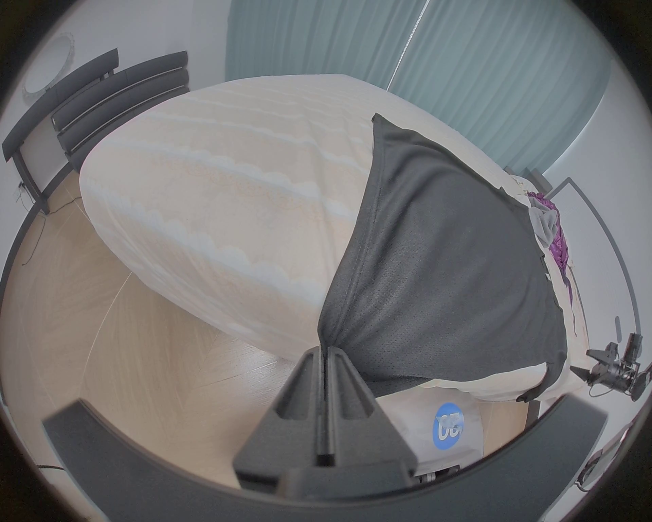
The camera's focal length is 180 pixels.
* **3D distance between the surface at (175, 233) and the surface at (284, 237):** 9 cm
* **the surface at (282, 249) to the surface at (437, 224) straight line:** 15 cm
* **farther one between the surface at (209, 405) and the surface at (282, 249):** the surface at (209, 405)
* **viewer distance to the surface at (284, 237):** 12 cm
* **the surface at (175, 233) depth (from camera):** 11 cm
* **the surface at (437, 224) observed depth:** 15 cm
